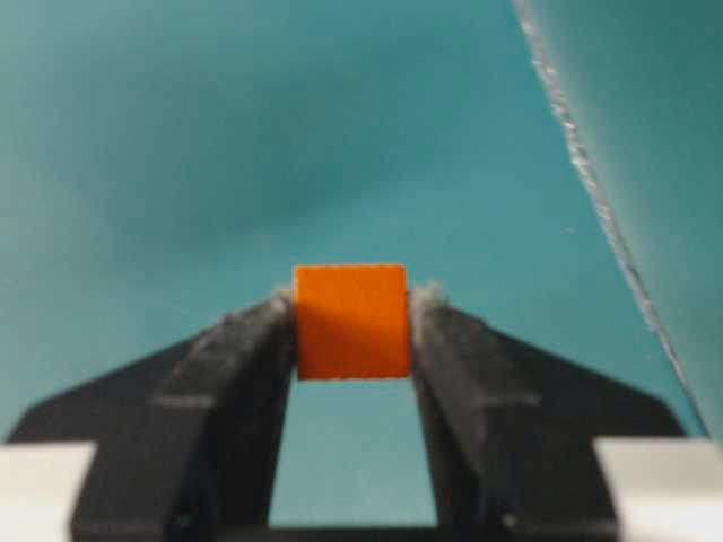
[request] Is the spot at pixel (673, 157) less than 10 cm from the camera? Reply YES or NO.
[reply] NO
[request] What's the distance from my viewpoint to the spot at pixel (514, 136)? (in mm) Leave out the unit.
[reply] 303
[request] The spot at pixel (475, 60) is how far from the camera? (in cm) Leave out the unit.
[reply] 30.5
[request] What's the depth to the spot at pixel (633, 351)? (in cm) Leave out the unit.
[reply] 30.0
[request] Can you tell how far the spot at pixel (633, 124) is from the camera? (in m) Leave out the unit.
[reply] 0.308
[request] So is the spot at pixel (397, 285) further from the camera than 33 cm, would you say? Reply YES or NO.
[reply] NO
